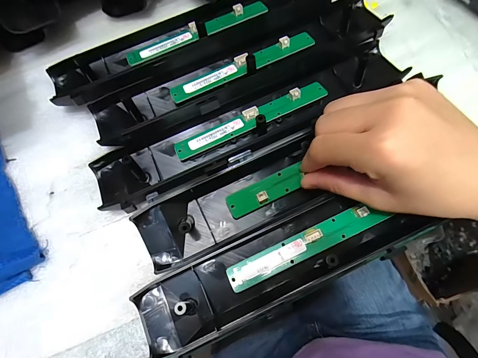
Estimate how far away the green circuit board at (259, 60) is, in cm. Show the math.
Edge pixels: (170, 96), (310, 35)
Real size ≈ 13.6 cm
Size in the image = sqrt((310 - 170)^2 + (96 - 35)^2) = 153 px
Focal length ≈ 290 px
Depth = focal length * real size / size in the image = 290 * 13.6 / 153 = 25.8 cm
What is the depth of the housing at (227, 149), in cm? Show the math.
Edge pixels: (99, 195), (411, 68)
Real size ≈ 28.1 cm
Size in the image = sqrt((411 - 99)^2 + (195 - 68)^2) = 337 px
Depth = focal length * real size / size in the image = 290 * 28.1 / 337 = 24.2 cm
